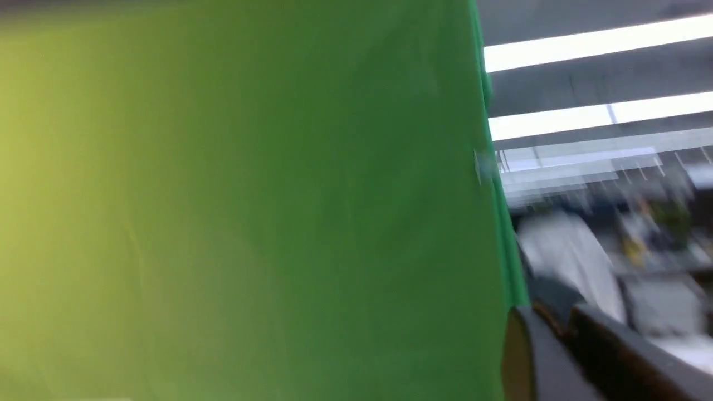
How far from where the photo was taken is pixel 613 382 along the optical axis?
3.27 inches

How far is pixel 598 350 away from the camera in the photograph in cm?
9.1

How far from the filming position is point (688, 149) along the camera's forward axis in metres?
2.213

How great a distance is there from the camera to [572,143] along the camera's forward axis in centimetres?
231.0

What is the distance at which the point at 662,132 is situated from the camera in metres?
2.235
